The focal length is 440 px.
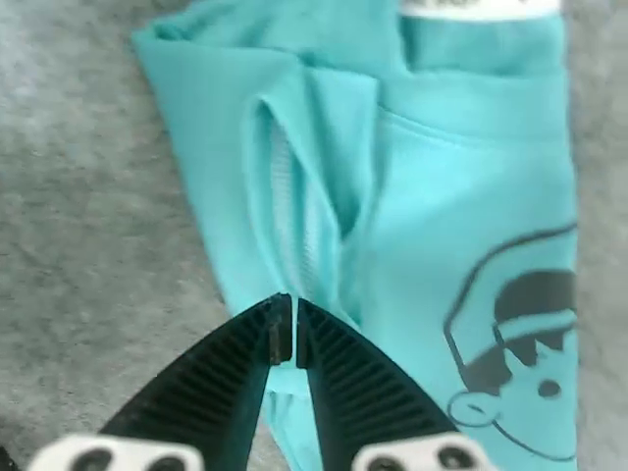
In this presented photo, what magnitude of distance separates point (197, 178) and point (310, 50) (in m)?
0.060

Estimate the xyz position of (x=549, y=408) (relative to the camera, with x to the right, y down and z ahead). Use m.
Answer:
(0.107, 0.081, 0.209)

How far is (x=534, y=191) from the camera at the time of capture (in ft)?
0.515

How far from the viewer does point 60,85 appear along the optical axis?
0.156 meters

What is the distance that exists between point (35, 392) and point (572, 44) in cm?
27.4

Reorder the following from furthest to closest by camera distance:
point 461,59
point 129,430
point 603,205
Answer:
point 603,205, point 461,59, point 129,430

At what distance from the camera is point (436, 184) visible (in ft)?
0.517

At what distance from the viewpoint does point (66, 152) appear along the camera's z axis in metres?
0.166

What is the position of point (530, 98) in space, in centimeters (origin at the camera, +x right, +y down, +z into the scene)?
(6.8, -4.5, 14.5)

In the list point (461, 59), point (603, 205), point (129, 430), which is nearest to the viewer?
point (129, 430)

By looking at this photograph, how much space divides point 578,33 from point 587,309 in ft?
0.377

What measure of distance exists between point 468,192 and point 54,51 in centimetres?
15.1

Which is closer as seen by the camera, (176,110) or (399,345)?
(176,110)

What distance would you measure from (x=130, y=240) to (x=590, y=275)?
0.192 meters

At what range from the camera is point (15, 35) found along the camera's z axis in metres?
0.149

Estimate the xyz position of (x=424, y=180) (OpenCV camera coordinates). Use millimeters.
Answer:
(36, -20, 157)

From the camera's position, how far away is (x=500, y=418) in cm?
20.6

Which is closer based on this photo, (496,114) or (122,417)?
(122,417)

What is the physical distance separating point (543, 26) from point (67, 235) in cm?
19.1

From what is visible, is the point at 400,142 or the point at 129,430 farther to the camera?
the point at 400,142

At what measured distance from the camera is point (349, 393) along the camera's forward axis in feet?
0.308

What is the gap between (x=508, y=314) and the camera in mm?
177

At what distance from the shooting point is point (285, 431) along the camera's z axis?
0.670 feet
